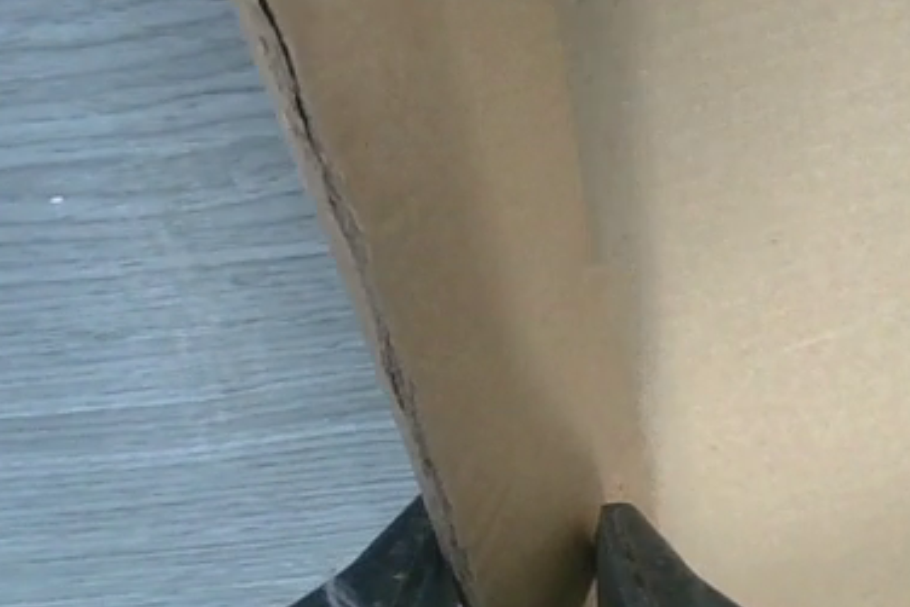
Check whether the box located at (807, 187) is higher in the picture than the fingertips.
yes
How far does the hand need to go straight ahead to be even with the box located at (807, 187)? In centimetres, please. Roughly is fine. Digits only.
5
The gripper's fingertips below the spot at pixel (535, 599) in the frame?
no
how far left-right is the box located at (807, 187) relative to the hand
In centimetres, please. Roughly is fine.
5 to the right
